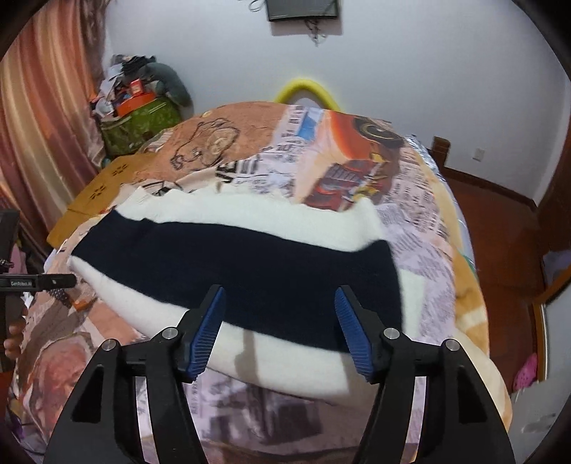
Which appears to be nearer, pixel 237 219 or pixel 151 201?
pixel 237 219

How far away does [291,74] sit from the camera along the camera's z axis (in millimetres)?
1076

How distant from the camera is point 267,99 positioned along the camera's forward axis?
4.092 feet

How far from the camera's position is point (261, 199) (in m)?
0.28

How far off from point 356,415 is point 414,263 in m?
0.16

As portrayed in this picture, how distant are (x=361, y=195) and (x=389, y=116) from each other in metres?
1.20

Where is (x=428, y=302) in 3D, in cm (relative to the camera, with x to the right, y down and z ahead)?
(14.3, 6.2, 16.8)

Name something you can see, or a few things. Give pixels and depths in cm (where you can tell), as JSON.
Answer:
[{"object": "cluttered green bag", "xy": [139, 121], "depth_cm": 111.0}, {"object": "newspaper-print bedspread", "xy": [421, 200], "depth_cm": 26.9}, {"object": "wooden floor", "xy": [500, 221]}]

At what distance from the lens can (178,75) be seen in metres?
1.20

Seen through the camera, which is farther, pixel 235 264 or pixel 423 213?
pixel 423 213

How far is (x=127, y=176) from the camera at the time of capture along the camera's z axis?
24.78 inches

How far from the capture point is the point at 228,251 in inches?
8.69

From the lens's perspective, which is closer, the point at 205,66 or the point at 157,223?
the point at 157,223

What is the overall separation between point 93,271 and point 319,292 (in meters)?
0.29

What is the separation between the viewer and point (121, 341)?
0.567ft

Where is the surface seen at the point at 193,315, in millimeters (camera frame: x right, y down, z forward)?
(-37, 35, 88)

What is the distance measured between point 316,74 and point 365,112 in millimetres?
380

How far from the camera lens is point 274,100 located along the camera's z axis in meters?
1.24
